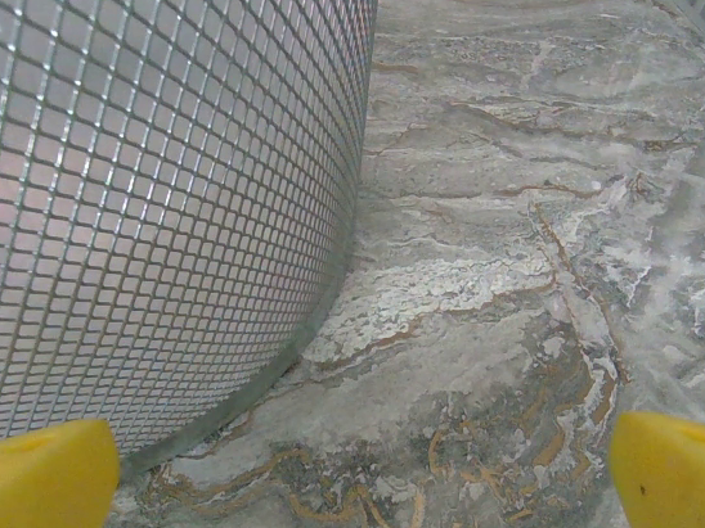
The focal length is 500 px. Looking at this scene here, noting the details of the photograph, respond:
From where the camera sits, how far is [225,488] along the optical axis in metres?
0.14

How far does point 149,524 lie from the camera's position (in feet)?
0.46

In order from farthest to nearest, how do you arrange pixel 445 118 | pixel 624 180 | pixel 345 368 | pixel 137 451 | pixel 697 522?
pixel 445 118 → pixel 624 180 → pixel 345 368 → pixel 137 451 → pixel 697 522

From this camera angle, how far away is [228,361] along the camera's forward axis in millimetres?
126

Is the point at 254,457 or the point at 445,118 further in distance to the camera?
the point at 445,118

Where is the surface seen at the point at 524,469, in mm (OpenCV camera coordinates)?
(50, 60, 147)

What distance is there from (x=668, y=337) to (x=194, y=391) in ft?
0.51

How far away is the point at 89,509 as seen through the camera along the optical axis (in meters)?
0.09

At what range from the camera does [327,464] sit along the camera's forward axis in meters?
0.15

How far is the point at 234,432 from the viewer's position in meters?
0.15

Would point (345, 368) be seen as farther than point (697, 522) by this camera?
Yes

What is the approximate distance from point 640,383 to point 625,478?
0.277 feet

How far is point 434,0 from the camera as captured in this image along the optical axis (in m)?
0.31

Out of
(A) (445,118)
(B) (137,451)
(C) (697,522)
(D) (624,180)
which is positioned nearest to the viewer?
(C) (697,522)

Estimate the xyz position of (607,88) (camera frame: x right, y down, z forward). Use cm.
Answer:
(13.4, -9.3, 25.8)

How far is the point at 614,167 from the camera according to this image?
0.730 feet

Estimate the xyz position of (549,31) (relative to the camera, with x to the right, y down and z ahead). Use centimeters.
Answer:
(11.7, -13.8, 29.1)

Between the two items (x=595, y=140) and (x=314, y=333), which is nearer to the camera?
(x=314, y=333)

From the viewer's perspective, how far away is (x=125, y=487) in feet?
0.47

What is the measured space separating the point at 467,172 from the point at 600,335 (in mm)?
88

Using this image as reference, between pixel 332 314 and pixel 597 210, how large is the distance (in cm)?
12.0

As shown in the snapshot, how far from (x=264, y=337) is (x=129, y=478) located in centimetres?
6.0

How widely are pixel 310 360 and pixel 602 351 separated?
0.324 ft
